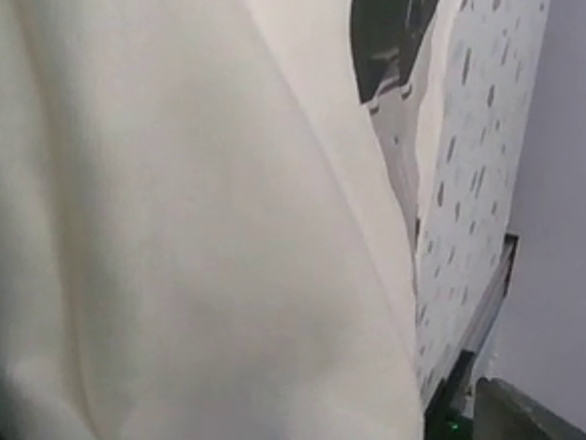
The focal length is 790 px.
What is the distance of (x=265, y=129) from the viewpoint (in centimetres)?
11.3

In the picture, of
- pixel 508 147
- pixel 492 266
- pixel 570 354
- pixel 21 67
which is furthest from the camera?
pixel 570 354

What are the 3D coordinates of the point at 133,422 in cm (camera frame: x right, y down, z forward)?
(-2.1, 2.7, 10.2)

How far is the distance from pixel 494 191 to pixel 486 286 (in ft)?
0.413

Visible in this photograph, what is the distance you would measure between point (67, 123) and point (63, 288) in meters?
0.020

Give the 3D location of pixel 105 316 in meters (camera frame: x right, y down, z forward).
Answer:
(-0.024, 0.012, 0.098)

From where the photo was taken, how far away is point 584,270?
80.2cm

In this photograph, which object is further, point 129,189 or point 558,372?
point 558,372

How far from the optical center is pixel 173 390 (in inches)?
4.14

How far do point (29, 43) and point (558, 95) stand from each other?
713 millimetres

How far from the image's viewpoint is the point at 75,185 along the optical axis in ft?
0.309

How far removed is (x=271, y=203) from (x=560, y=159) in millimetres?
704

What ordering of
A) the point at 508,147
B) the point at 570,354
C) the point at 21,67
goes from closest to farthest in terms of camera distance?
the point at 21,67
the point at 508,147
the point at 570,354

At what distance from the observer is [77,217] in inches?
3.75

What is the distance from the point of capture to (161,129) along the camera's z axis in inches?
3.97

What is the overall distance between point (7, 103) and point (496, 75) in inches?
18.31

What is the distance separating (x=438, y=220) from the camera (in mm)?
453

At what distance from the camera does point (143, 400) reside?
10.3 cm

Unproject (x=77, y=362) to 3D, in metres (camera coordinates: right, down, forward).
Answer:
(-0.028, 0.018, 0.100)

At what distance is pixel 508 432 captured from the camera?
0.117m

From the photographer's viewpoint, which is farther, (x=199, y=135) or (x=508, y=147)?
(x=508, y=147)

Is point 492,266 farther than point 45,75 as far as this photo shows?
Yes

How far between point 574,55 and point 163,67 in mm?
689
